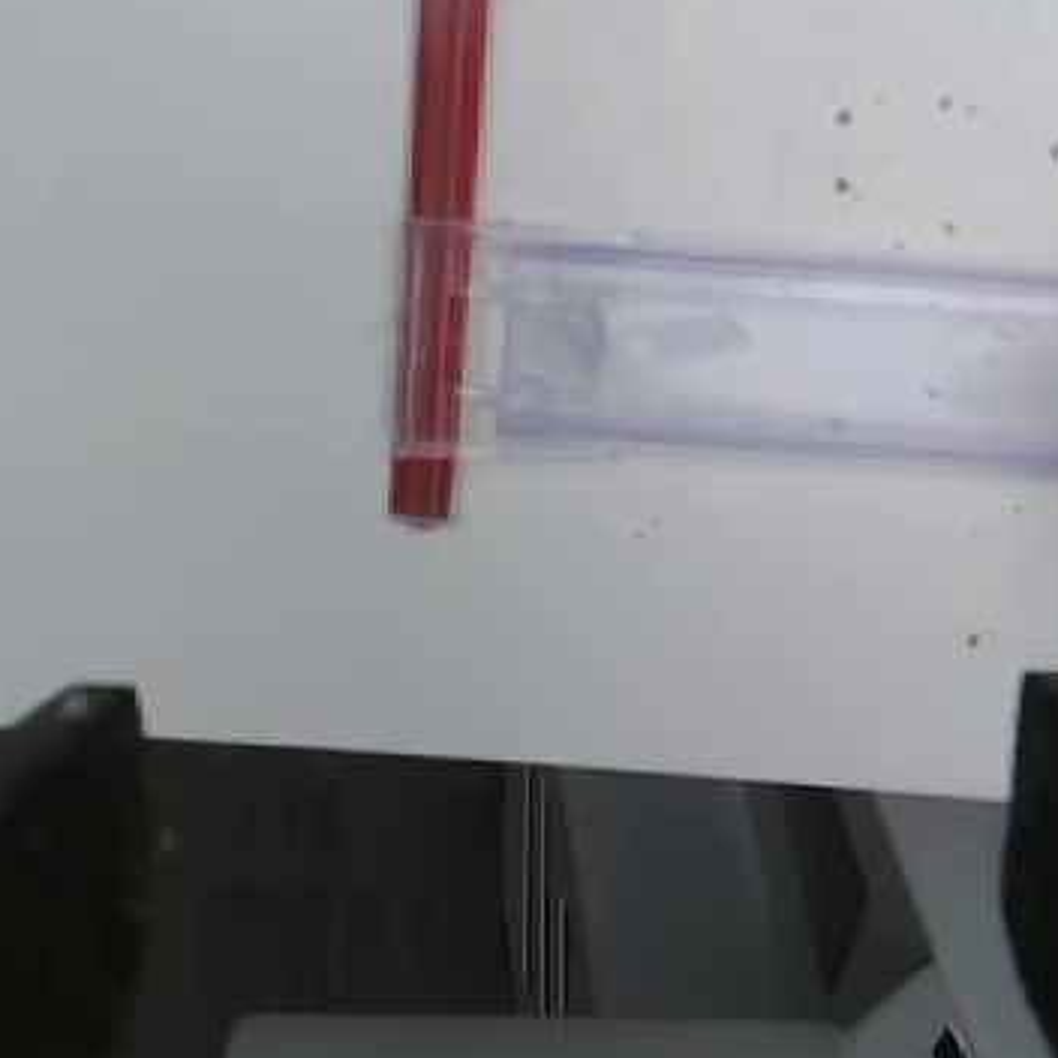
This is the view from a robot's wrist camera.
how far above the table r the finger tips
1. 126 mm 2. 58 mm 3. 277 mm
1
